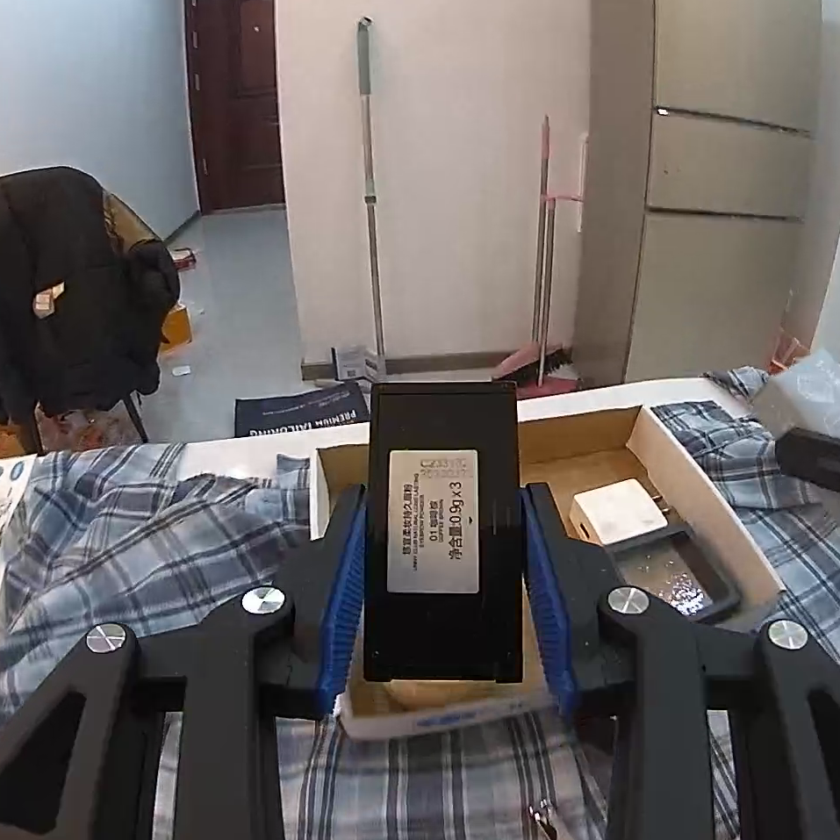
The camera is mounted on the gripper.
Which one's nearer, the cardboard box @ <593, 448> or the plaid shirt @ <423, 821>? The plaid shirt
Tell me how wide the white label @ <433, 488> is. 1.8 cm
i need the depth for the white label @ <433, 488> 11.2 cm
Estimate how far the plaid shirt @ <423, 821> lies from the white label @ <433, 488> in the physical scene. 18.5 cm
